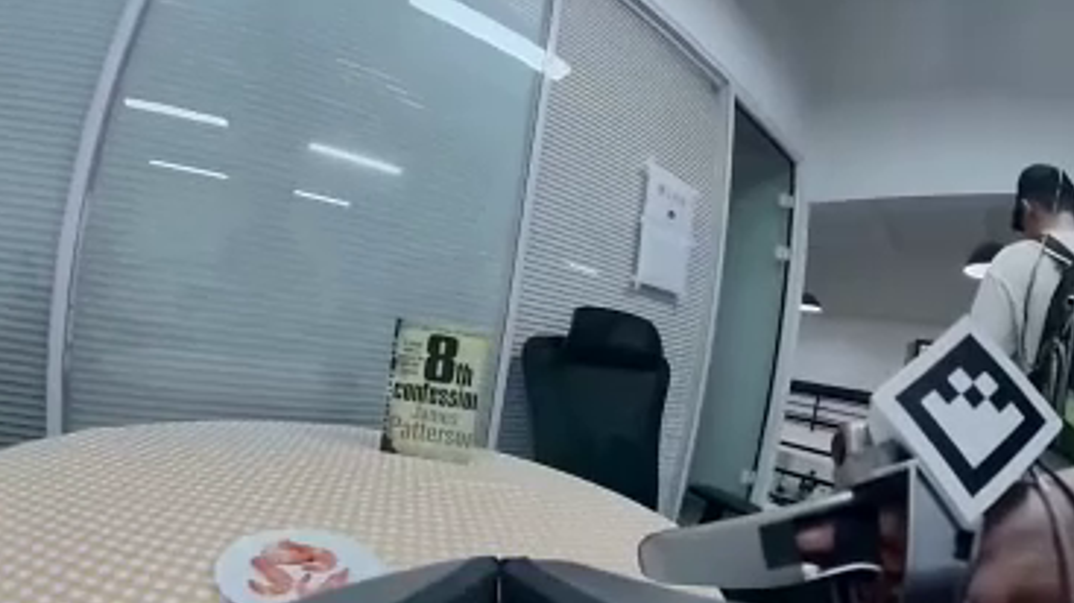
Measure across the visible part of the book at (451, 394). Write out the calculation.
Actual span: about 18.9 cm
Edge pixels: (390, 385), (491, 400)
Span in pixels = sqrt((491 - 390)^2 + (400 - 385)^2) = 102 px
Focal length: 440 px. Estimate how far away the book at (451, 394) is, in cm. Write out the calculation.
Depth = focal length * actual span / span in pixels = 440 * 18.9 / 102 = 81.5 cm
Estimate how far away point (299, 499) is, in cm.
53.4
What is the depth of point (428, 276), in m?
1.14
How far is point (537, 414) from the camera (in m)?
1.25
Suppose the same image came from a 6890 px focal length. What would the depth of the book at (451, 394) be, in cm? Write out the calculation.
Depth = focal length * actual span / span in pixels = 6890 * 18.9 / 102 = 1276.7 cm
